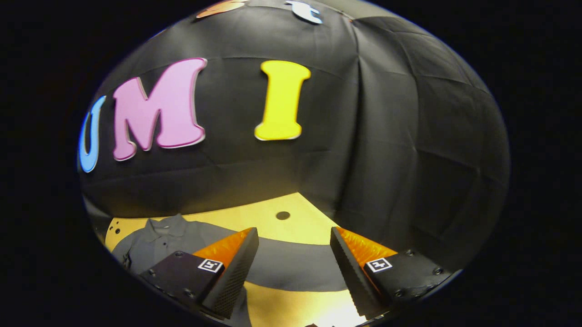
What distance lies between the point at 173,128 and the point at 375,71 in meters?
0.850

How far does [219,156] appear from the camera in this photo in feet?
1.427

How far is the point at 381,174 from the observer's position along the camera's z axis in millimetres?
540

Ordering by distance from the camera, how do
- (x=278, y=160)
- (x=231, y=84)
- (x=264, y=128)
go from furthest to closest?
(x=278, y=160), (x=264, y=128), (x=231, y=84)

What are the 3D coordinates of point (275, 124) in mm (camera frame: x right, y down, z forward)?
(-56, -166, 479)

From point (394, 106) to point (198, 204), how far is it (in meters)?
0.923

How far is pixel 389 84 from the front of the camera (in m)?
0.434

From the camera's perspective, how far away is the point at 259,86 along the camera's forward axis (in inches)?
15.33

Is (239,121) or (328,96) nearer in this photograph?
(239,121)

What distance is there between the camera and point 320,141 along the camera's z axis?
24.19 inches

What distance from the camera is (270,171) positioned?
0.565 metres

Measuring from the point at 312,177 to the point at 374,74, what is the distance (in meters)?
0.667

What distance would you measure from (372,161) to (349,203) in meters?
0.267

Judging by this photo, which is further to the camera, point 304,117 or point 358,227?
point 358,227

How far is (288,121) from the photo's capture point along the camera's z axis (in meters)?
0.496

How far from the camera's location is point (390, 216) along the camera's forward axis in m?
0.510

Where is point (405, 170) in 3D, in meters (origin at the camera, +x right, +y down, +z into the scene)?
(0.463, 0.018, 0.465)

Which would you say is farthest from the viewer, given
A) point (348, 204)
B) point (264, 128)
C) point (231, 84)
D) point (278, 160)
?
point (348, 204)

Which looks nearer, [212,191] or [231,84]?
[231,84]

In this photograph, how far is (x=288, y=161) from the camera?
1.914 ft

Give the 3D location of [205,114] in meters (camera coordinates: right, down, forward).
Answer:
(-0.251, -0.173, 0.343)

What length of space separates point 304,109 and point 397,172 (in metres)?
0.476

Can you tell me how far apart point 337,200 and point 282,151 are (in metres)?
0.481
